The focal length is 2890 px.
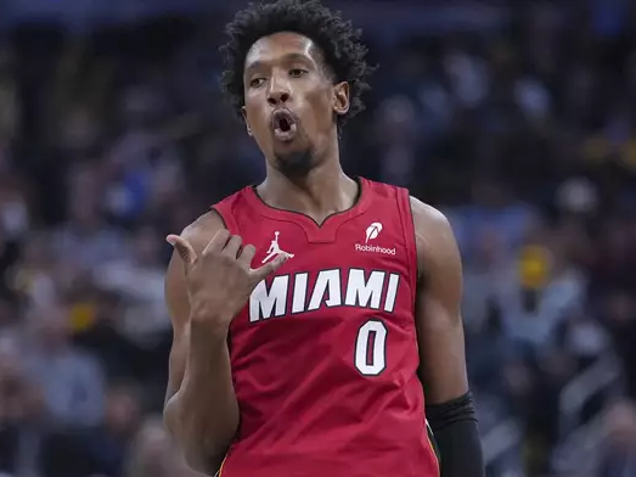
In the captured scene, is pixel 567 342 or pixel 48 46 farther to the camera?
pixel 48 46

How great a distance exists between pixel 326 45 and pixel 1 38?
19.1m

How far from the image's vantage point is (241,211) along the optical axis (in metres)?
7.29

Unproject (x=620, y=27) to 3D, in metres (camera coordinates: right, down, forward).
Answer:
(2.83, -1.97, 27.07)

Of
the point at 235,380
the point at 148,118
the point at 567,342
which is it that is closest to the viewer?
the point at 235,380

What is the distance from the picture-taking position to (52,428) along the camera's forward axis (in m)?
16.6

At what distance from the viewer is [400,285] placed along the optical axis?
7.09 metres

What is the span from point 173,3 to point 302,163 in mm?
20734

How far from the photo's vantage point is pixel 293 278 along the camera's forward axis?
694cm

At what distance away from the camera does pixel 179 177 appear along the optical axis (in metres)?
22.0

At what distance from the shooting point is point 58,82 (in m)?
25.1

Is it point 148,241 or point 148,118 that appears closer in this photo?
point 148,241

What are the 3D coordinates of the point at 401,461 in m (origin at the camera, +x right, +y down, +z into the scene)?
(0.20, 0.52, 6.80)

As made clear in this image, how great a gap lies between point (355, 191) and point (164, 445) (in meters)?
6.83

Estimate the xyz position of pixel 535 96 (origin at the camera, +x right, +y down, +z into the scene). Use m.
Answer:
(1.85, -1.21, 24.65)

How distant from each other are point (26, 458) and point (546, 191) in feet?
23.4

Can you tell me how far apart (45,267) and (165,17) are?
8.59 metres

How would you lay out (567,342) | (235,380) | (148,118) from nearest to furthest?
1. (235,380)
2. (567,342)
3. (148,118)

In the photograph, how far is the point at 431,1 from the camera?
28.3 m

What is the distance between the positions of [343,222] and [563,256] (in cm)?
1334

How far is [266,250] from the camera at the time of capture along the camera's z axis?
23.1ft

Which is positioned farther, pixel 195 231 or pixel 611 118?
pixel 611 118

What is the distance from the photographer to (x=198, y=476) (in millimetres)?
14002
